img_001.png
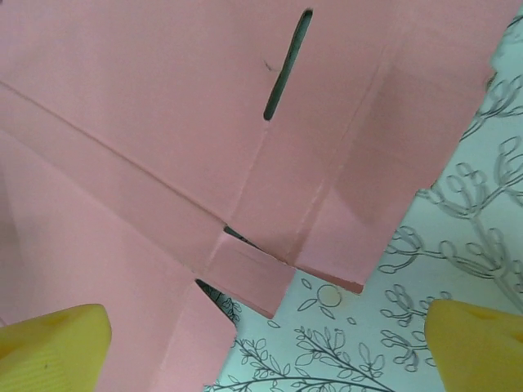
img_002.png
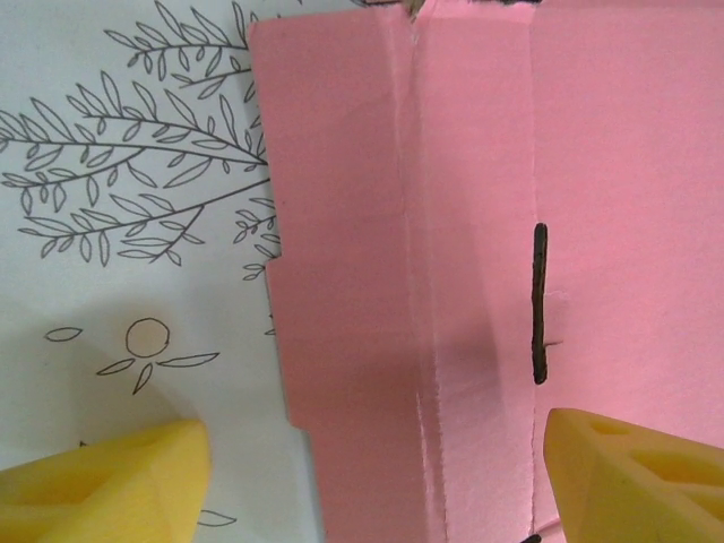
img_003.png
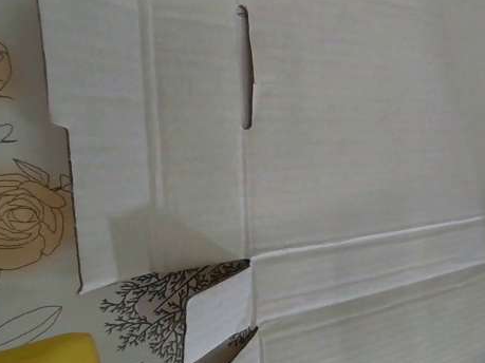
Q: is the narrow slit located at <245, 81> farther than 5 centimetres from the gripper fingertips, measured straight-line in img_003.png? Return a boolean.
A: True
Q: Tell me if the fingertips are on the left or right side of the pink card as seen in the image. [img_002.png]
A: Left.
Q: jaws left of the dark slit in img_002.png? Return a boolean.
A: True
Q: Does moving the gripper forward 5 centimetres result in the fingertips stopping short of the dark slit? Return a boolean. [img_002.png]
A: False
